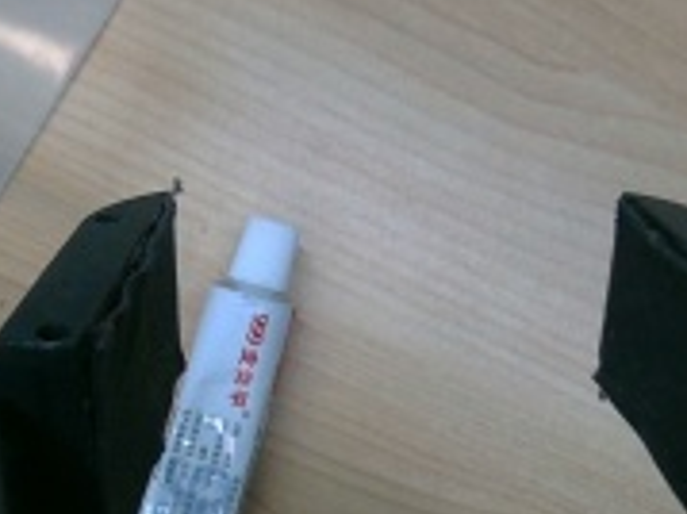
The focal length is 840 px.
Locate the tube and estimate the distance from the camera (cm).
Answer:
[197, 469], 19.3 cm

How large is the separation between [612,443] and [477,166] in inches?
3.02

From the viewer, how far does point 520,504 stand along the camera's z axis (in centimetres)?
20.9

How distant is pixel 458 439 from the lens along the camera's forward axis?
211 mm

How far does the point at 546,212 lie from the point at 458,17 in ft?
0.19

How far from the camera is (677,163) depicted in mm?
221

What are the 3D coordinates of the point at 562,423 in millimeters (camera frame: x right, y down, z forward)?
(54, 41, 212)

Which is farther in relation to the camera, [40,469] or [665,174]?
[665,174]

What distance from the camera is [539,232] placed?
0.22 metres

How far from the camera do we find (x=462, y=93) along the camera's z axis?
221 mm

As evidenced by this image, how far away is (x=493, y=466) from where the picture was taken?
210mm

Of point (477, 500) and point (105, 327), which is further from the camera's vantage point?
point (477, 500)

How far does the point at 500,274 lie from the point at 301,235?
0.05m

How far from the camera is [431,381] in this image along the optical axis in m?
0.21

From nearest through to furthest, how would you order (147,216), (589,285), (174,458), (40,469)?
(40,469)
(147,216)
(174,458)
(589,285)

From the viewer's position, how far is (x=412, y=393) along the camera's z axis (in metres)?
0.21

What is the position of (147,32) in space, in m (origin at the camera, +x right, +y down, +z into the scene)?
(-0.053, -0.061, 0.221)
